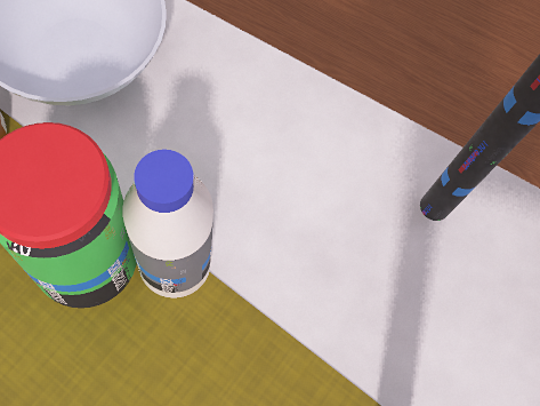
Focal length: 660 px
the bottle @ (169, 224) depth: 348 mm
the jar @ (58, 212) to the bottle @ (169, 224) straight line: 57 mm
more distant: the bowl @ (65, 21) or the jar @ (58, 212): The bowl
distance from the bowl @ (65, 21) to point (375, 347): 355 mm
